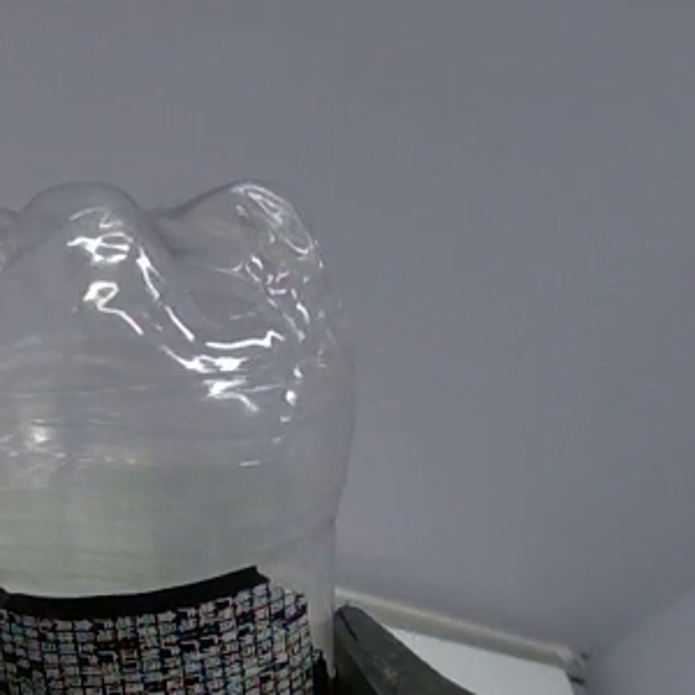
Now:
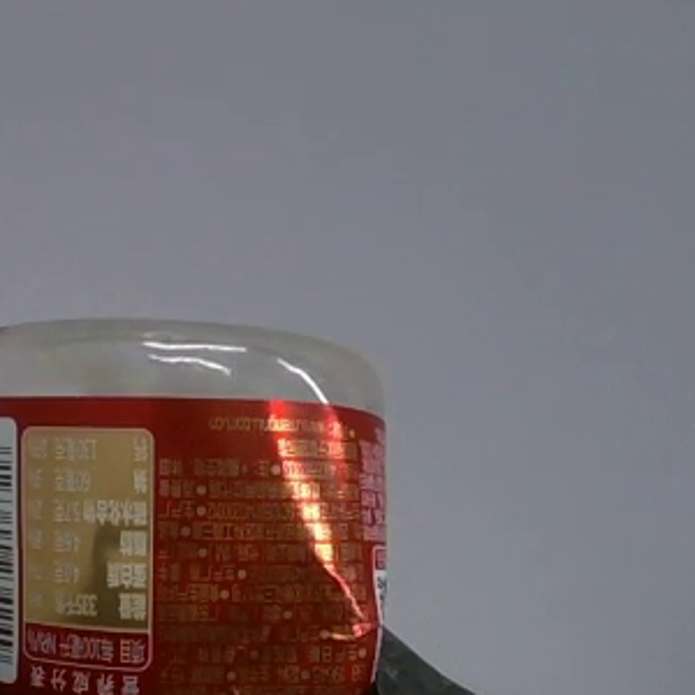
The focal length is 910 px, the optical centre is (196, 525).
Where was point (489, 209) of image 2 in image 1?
[319, 82]
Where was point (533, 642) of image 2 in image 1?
[409, 499]
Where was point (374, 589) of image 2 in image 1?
moved
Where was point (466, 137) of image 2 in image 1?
[291, 14]
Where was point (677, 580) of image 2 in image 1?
[529, 429]
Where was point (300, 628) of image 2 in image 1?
moved
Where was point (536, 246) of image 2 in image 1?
[365, 116]
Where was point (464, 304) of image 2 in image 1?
[307, 175]
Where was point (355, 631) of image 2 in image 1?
moved
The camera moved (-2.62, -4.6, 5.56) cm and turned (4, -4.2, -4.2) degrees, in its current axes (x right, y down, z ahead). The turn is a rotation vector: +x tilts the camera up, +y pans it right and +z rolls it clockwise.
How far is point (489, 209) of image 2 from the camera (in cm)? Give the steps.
Same point in image 1: (319, 82)
Lens distortion: small
Without the rotation = (319, 82) rotated by (-4, 4.2, 4.2) degrees = (412, 165)
Shift in x = 412 - 489 = -77 px
Pixels from centre = 412 - 196 = 216 px
Depth = (focal length * move right - pixels from centre * move ahead) / shift = (910 * (-2.62) - 216 * 5.56) / (-77) = (-2384.2 - 1200.96) / (-77) = -3585.16 / (-77) = 46.6 cm
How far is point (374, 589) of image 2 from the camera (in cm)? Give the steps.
Same point in image 1: it moved, so can't triangulate
Estimated depth: about 10.6 cm
